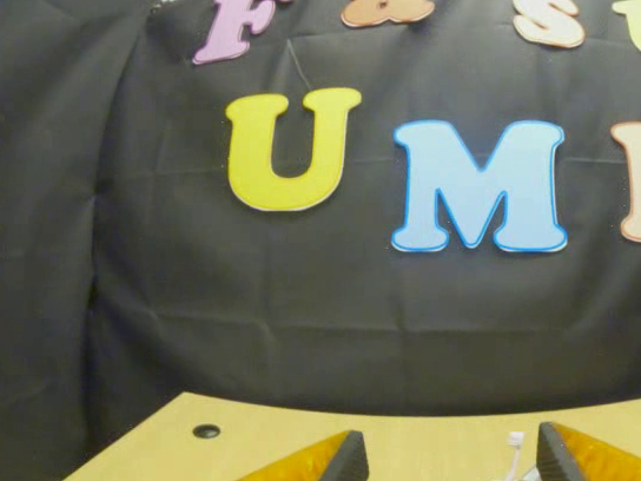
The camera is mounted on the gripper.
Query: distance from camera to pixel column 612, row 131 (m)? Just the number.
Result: 0.463
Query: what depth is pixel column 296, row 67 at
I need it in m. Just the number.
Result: 0.639
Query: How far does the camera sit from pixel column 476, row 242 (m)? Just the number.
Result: 0.528
